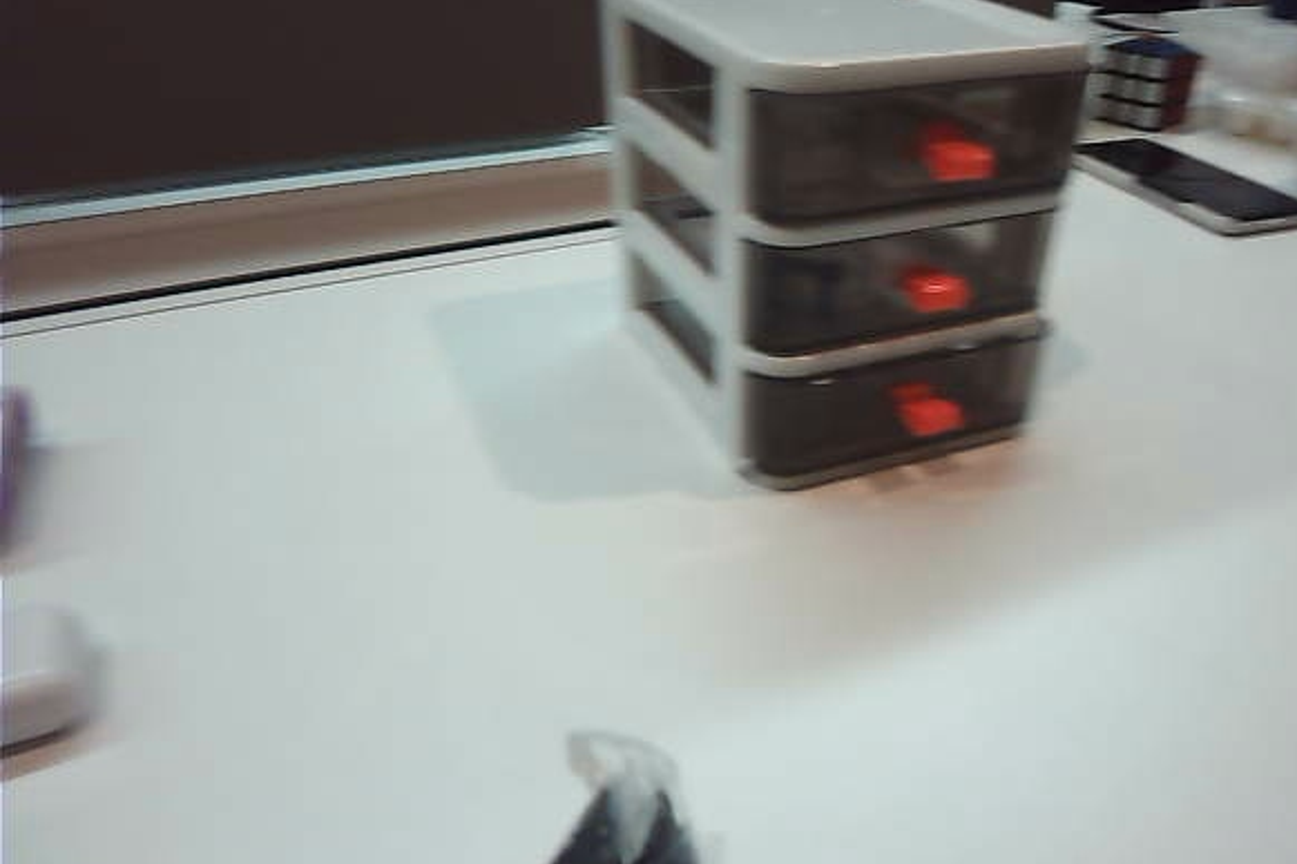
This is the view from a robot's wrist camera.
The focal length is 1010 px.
Operator: I'm curious how wide the drawer located at (x=849, y=157) is. [mm] Leave out the unit.
Robot: 38
Operator: Is the phone located at (x=1190, y=181) or is the drawer located at (x=849, y=157) the farther one from the camera?
Robot: phone
Operator: Let me check the distance from the phone located at (x=1190, y=181) to the drawer located at (x=849, y=157). [mm] Leave out the unit.
Robot: 464
